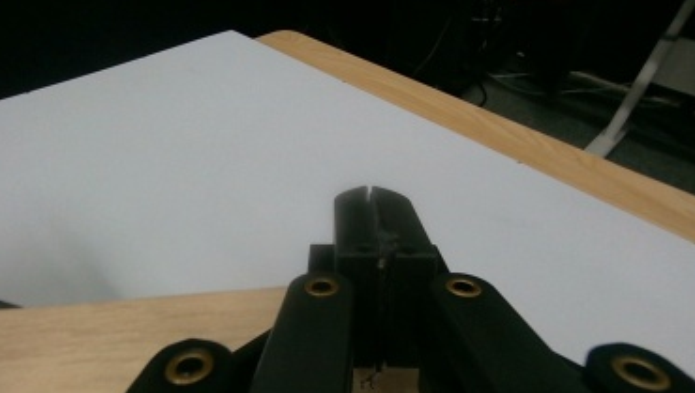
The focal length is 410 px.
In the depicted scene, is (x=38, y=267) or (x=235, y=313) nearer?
(x=235, y=313)

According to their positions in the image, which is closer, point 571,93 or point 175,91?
point 175,91

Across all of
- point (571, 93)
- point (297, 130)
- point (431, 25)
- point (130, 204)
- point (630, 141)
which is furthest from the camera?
point (571, 93)

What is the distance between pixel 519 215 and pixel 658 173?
57.47 inches

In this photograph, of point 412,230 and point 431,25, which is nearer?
point 412,230

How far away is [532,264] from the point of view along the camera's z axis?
27.3 centimetres

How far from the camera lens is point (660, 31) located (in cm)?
163.6

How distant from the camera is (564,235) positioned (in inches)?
11.58

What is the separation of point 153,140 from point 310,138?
0.137m

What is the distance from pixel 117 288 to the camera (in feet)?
0.769

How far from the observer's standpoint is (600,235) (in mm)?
297

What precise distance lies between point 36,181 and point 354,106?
27.8 cm

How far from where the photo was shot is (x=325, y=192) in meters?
0.311

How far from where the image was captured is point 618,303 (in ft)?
0.836

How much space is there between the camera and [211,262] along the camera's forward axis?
25.4 centimetres

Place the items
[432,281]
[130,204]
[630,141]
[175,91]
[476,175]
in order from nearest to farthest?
[432,281], [130,204], [476,175], [175,91], [630,141]

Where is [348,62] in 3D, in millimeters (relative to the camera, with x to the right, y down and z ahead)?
(1, -171, 529)

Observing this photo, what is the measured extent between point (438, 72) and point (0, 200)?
4.617 ft

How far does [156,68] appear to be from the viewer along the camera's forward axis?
1.461 ft

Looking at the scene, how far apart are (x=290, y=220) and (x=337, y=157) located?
8.4 cm

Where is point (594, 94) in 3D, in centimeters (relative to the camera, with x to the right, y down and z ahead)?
(104.8, -43.1, 178.7)

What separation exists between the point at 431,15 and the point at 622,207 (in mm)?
1182

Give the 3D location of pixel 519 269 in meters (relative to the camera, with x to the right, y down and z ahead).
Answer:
(0.111, 0.048, 0.269)
